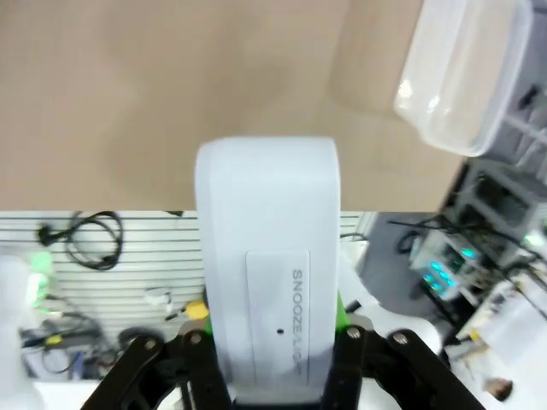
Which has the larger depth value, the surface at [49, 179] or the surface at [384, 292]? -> the surface at [384, 292]
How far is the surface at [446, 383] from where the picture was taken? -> 7.7 centimetres
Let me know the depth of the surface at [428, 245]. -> 249.2 centimetres
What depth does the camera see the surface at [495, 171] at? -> 185.6 centimetres
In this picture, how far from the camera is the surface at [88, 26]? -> 27.1 centimetres
